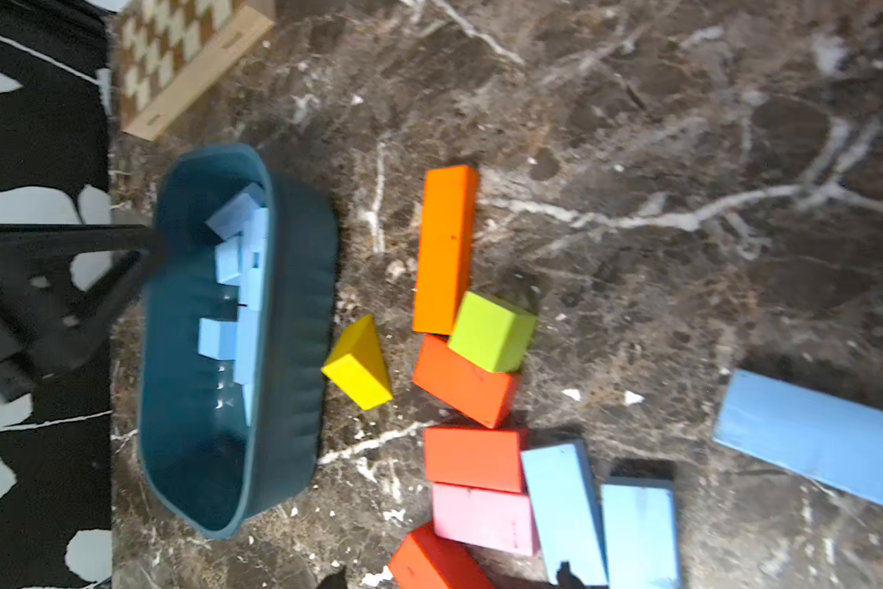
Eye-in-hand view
Seen from the wrist camera, if the blue block seen at (x=867, y=452) were carried over to a box held by the gripper, which way would the blue block seen at (x=867, y=452) move, left or right?
Left.
Suppose we store range-from-camera for the orange block seen at (x=450, y=189) and the blue block seen at (x=867, y=452). Which gets the minimum of the two ranges, the blue block seen at (x=867, y=452) or the orange block seen at (x=450, y=189)?
The blue block.
Suppose you skip the orange block seen at (x=450, y=189) except when it is nearer the camera than the blue block seen at (x=867, y=452). Do you skip the orange block seen at (x=450, y=189)?
Yes.
Sweeping the blue block seen at (x=867, y=452) closer to the orange block seen at (x=450, y=189): fingers go on which side of the blue block seen at (x=867, y=452), left or right, in the camera view?
Right.
Sorting by position in the frame with the highest in the image listed first, which of the pink block seen at (x=484, y=518) or the orange block seen at (x=450, y=189) comes first?
The orange block.
